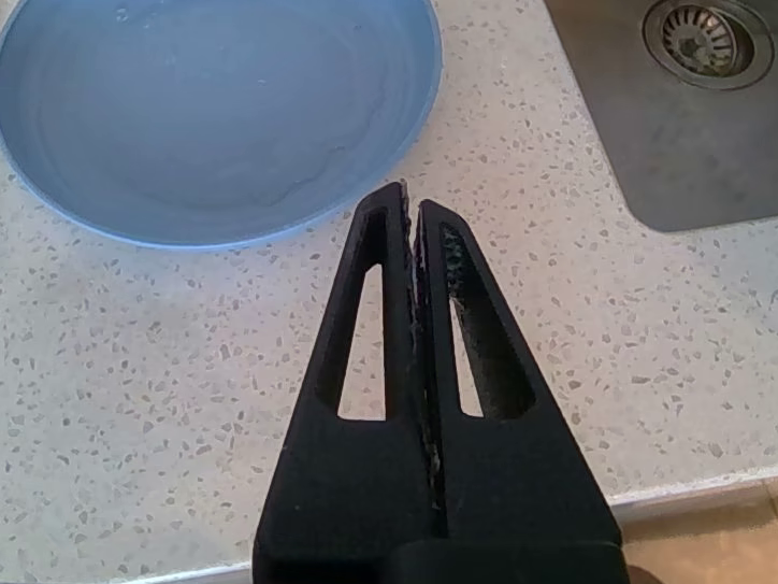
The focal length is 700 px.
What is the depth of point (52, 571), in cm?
25.0
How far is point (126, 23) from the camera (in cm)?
37.3
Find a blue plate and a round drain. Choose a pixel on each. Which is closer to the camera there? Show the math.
Blue plate: at (213, 85), depth ≈ 35.6 cm
Round drain: at (709, 45), depth ≈ 64.5 cm
Depths: 35.6 < 64.5
Answer: blue plate
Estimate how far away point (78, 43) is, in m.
0.36
